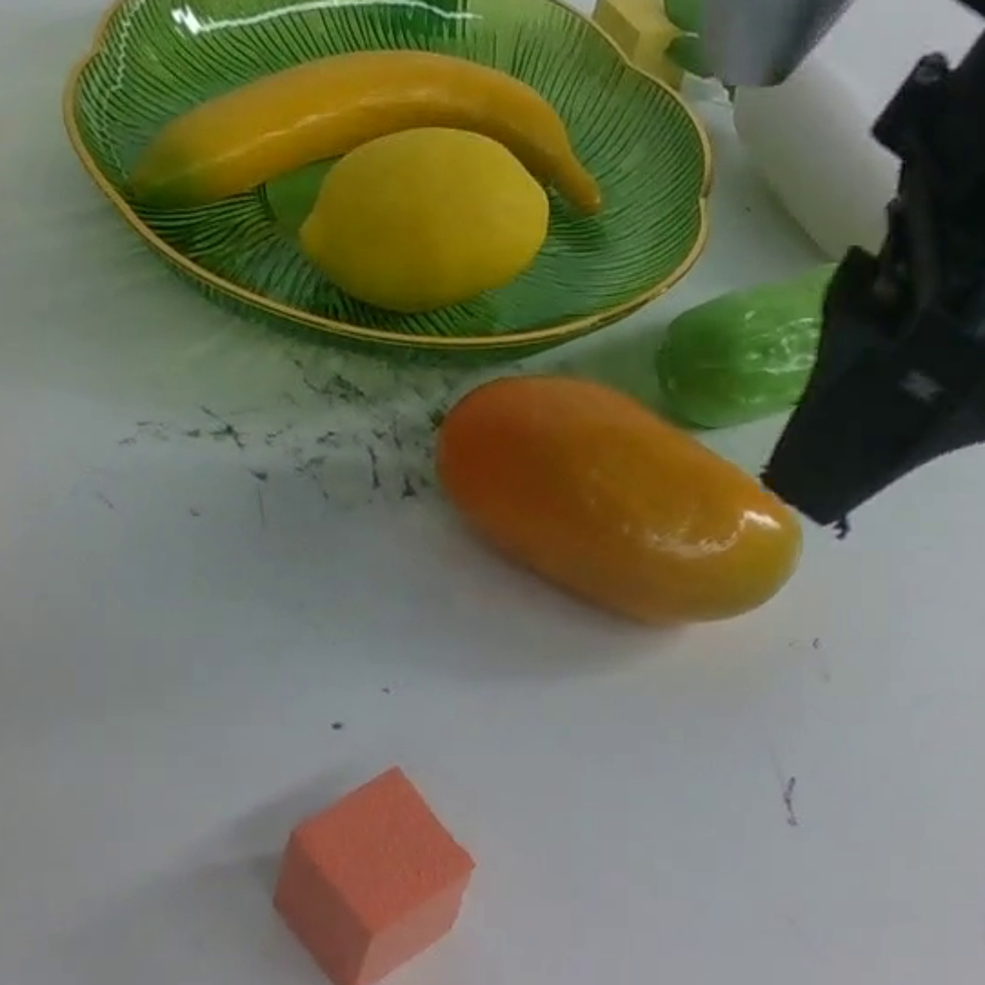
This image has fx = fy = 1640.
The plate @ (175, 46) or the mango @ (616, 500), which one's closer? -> The mango, I think.
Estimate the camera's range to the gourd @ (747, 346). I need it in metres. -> The gourd @ (747, 346) sits about 0.584 metres away.
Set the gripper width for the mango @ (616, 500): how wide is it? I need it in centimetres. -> It measures about 6.1 centimetres.
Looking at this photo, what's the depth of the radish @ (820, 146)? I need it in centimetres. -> Around 67.0 centimetres.
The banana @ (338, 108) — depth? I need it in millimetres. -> Roughly 628 millimetres from the viewpoint.
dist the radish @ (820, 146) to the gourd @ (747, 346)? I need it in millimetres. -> Straight line: 128 millimetres.
